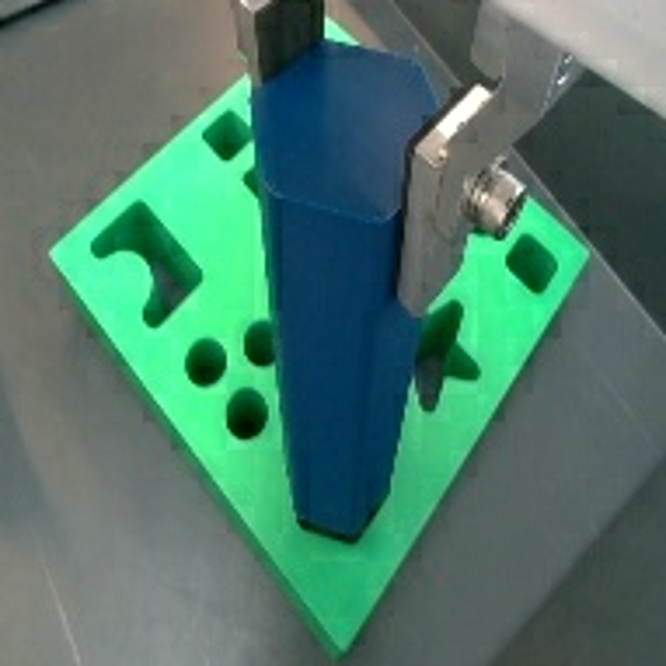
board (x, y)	(x=535, y=266)
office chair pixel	Not in this picture
